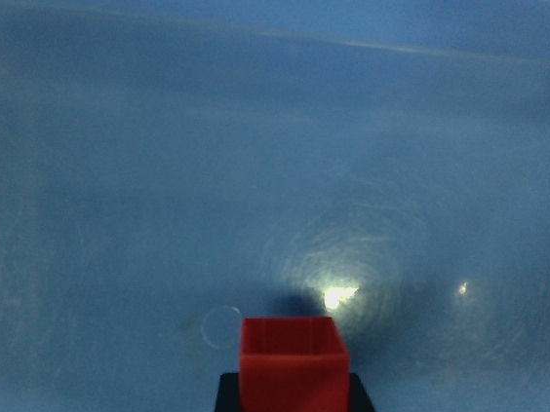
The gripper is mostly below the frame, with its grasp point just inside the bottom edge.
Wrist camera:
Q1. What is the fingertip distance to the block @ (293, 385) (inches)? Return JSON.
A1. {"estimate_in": 1.2}

